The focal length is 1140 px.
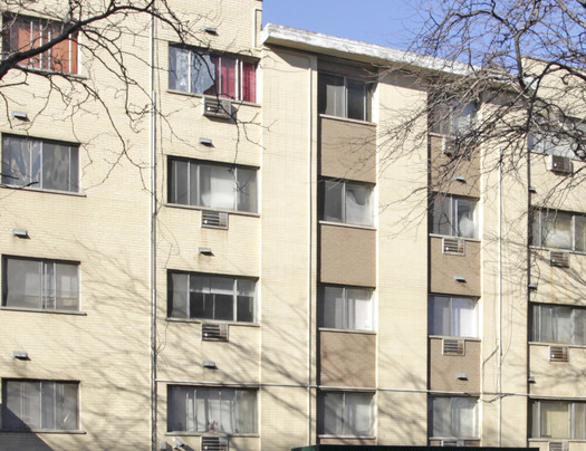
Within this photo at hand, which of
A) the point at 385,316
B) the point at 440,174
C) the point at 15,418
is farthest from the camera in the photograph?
the point at 385,316

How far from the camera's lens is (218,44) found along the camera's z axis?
30104 millimetres

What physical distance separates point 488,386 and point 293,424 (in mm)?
6491

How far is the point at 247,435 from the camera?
29.4m

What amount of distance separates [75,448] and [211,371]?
12.8ft

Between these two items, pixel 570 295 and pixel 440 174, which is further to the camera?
pixel 570 295

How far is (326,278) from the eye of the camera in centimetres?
3092

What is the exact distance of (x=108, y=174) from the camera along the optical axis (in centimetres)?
2788

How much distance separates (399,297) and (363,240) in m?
1.91

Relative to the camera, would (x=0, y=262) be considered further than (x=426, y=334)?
No

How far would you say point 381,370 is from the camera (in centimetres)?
3143

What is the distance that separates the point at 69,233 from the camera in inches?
1091

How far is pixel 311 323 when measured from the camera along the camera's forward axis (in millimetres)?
30426

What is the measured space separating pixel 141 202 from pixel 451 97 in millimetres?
11519

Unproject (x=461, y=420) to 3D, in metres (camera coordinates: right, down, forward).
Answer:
(4.87, 5.63, 32.76)

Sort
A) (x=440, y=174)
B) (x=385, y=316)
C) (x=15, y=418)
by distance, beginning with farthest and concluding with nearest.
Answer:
(x=385, y=316) → (x=15, y=418) → (x=440, y=174)

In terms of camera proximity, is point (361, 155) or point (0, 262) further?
point (361, 155)

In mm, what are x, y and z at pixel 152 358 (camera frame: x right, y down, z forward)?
(-3470, 3295, 28310)

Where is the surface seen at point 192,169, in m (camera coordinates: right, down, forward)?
(-2.60, -1.46, 29.51)

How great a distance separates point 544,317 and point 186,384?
39.2 feet

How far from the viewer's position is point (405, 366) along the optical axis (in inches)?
1252

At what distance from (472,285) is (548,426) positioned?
5080 millimetres

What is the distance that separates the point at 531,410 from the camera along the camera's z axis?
111ft
